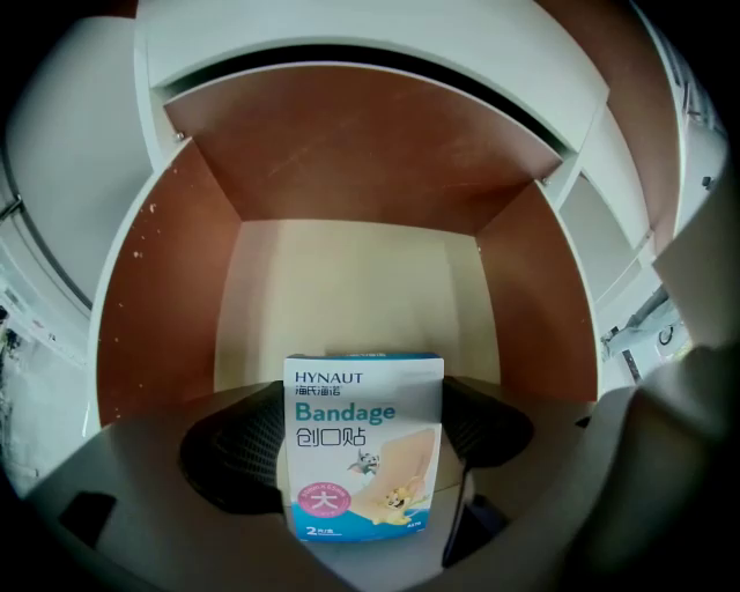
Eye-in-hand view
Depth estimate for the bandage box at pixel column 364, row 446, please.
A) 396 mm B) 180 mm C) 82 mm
C
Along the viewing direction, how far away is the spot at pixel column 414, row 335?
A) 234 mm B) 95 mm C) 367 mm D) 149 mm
D
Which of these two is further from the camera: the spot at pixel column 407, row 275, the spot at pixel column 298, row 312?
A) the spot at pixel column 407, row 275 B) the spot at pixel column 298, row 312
A
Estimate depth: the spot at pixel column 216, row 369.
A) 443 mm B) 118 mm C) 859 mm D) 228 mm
B
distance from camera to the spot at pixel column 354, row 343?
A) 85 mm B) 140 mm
B
